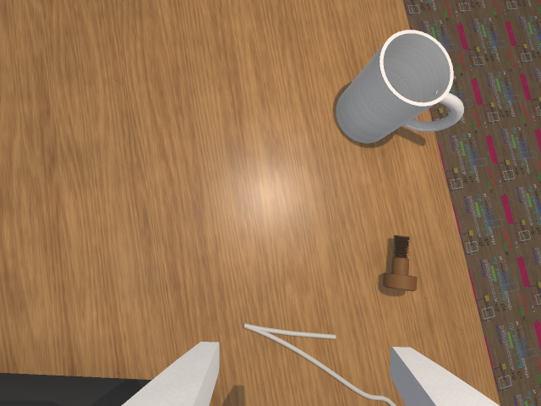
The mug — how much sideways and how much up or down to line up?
right by 0.117 m and up by 0.161 m
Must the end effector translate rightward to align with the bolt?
yep
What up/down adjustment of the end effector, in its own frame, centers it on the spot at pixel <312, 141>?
up by 0.103 m
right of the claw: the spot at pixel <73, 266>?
nope
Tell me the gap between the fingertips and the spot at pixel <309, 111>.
approximately 0.265 m
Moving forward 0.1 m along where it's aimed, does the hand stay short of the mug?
yep
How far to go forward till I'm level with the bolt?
approximately 0.188 m
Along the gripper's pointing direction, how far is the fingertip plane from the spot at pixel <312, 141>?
approximately 0.220 m
